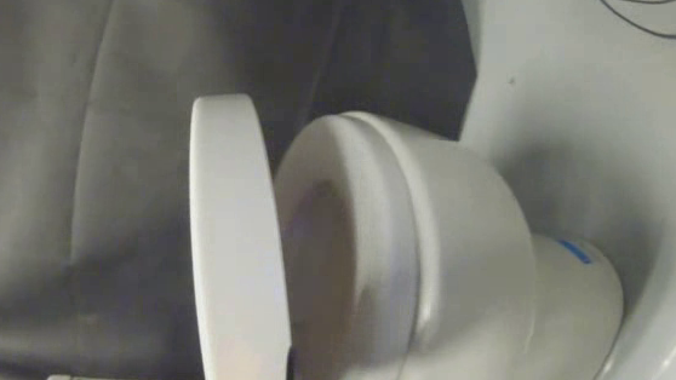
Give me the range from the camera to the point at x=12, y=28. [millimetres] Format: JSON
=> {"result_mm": 452}
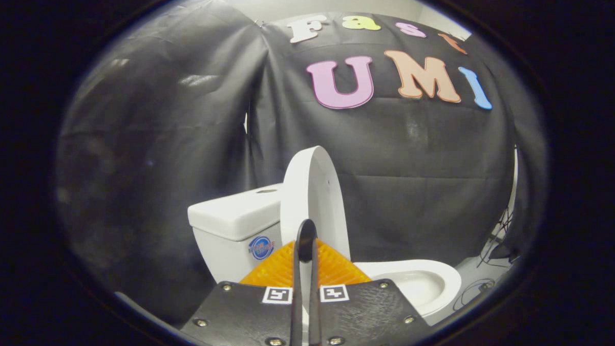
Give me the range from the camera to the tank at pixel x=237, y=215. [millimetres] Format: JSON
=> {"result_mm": 169}
